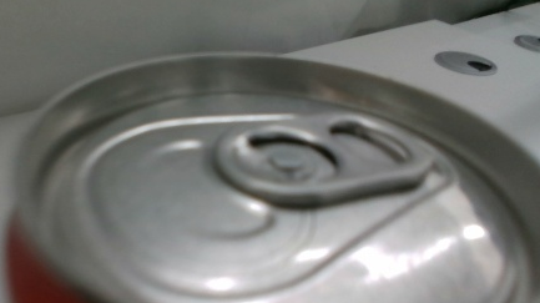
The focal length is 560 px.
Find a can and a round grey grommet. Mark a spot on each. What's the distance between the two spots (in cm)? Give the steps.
Can: at (376, 302), depth ≈ 22.8 cm
Round grey grommet: at (467, 62), depth ≈ 50.0 cm
Gap in the image plane ≈ 22.4 cm
Depth gap = 50.0 − 22.8 = 27.2 cm
Total distance = √(gap in the image plane² + depth gap²) = √(22.4² + 27.2²) = 35.2 cm
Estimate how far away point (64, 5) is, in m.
0.337
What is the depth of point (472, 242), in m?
0.257
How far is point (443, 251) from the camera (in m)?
0.253
